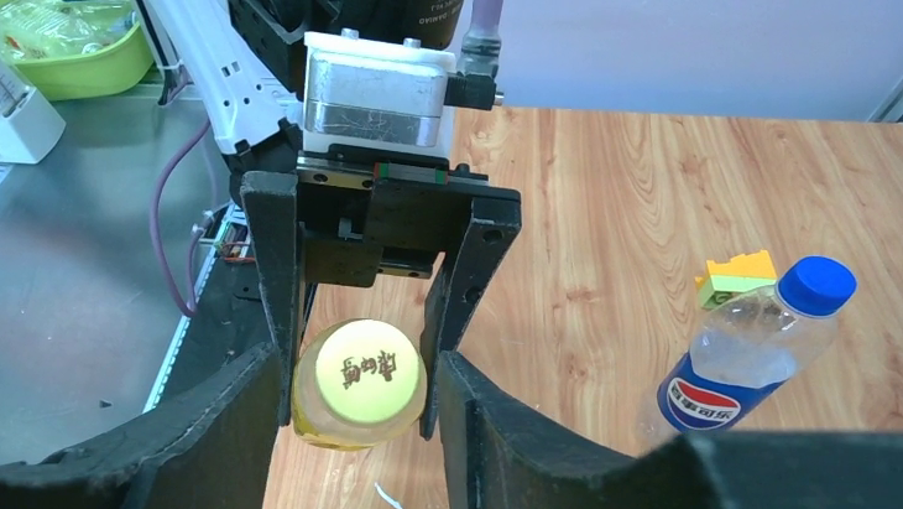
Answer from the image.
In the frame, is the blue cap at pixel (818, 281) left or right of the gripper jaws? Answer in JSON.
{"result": "right"}
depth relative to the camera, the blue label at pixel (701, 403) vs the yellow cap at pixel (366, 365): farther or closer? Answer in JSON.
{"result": "farther"}
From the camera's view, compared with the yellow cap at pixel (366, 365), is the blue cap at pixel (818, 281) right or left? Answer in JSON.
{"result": "right"}
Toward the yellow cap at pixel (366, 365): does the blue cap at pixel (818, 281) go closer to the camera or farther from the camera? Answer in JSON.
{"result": "closer"}
